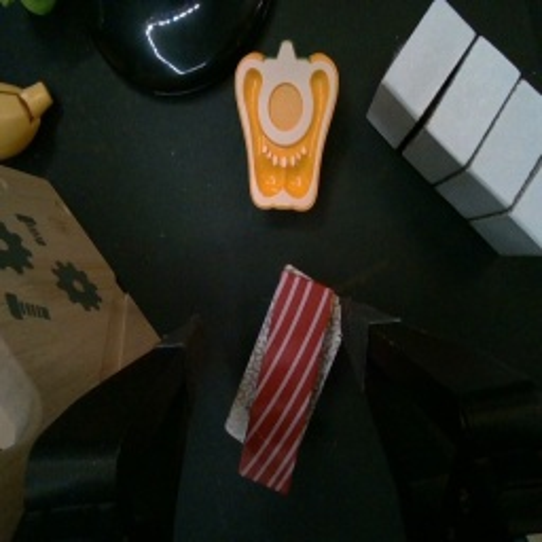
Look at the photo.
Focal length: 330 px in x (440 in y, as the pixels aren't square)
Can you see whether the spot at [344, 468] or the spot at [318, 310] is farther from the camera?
spot at [344, 468]
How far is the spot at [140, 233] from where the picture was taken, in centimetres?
17.7
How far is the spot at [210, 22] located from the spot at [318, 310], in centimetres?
11.6
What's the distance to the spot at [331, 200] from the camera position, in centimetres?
17.0
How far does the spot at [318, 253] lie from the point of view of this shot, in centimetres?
17.3
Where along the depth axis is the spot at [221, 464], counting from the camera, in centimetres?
18.4
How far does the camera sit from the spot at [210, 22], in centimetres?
16.0
